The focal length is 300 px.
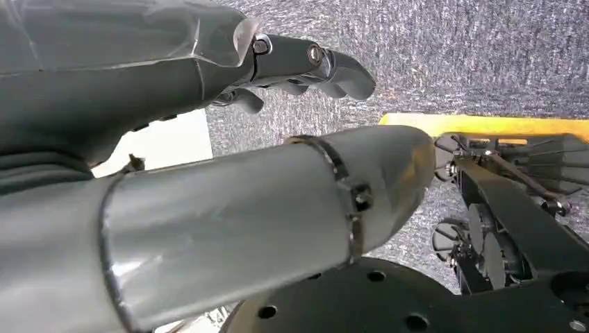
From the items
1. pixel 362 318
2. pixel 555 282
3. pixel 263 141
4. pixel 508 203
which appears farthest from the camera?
pixel 263 141

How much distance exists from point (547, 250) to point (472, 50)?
1.153 feet

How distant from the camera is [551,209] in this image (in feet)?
0.893

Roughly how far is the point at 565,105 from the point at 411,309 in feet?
1.475

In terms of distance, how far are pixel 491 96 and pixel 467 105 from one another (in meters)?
0.035

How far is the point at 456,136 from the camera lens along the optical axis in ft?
1.622

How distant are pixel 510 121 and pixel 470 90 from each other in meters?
0.074

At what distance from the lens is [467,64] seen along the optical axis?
0.467 m

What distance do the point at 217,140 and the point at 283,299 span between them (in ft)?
2.845

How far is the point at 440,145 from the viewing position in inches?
20.21

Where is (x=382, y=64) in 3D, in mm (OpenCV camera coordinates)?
(164, -191, 555)

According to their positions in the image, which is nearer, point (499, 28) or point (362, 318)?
point (362, 318)

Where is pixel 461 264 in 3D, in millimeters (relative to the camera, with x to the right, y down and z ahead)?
(268, 153, 477)

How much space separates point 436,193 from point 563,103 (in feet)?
0.748

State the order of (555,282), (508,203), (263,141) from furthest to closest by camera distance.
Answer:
(263,141) → (508,203) → (555,282)

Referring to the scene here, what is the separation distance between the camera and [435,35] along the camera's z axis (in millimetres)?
485

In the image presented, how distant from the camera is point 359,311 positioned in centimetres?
12.4

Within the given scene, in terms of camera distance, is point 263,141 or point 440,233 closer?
point 440,233

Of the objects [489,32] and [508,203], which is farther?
[489,32]

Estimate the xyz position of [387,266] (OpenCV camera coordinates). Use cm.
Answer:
(4.7, 4.9, 15.0)

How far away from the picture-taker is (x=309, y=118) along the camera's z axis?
0.697 m

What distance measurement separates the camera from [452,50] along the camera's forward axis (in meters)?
0.475

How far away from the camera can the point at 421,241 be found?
0.598 meters
